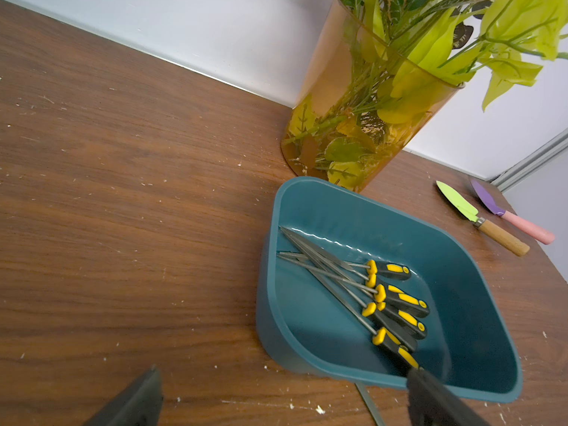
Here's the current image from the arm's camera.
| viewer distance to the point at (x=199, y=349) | 18 centimeters |
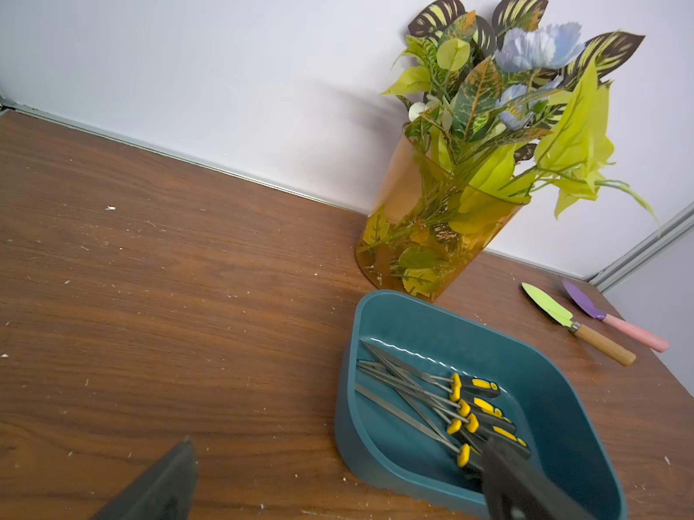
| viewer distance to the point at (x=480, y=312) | 46 centimeters |
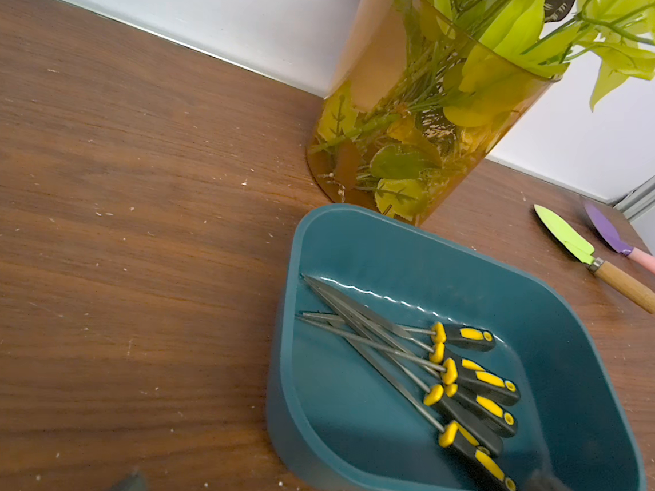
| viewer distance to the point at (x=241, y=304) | 26 centimeters |
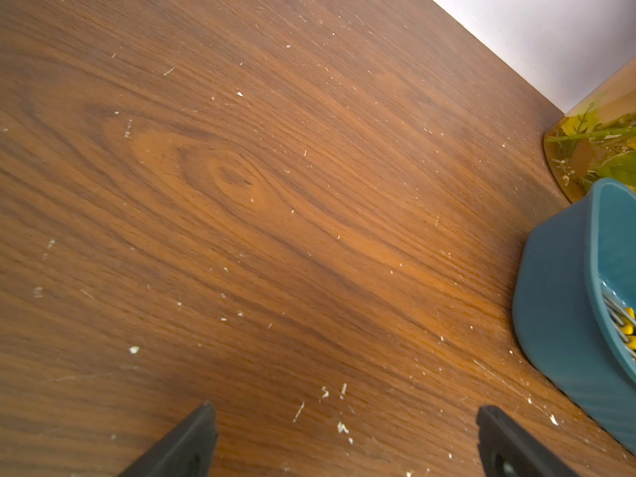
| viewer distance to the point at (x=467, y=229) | 22 centimeters |
